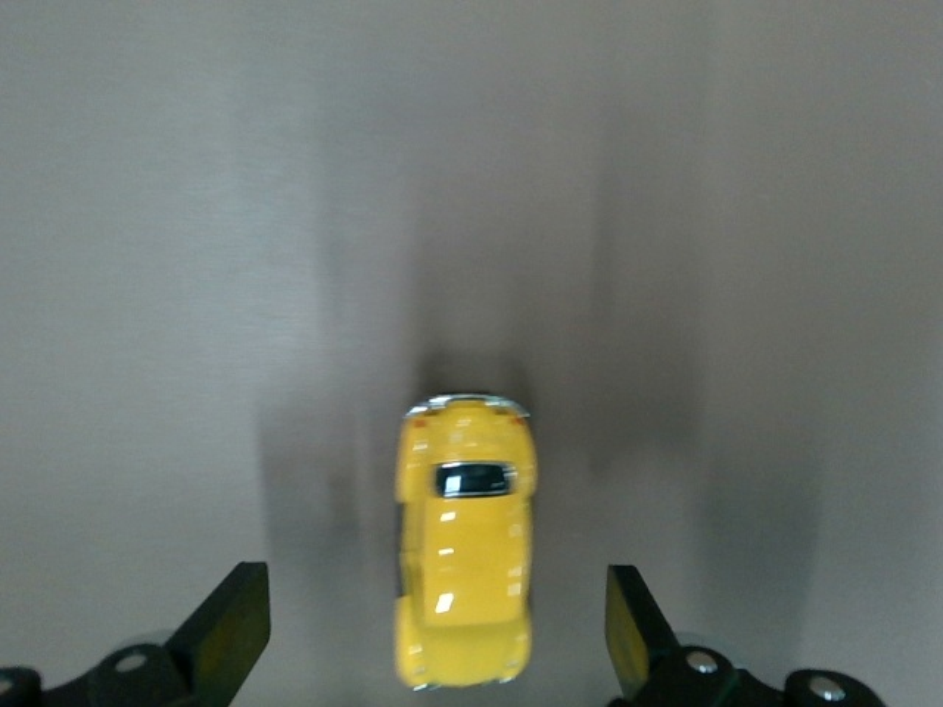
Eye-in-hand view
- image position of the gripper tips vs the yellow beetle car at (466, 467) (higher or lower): lower
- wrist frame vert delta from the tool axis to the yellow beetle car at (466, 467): up by 36 mm
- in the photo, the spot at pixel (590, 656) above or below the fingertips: below
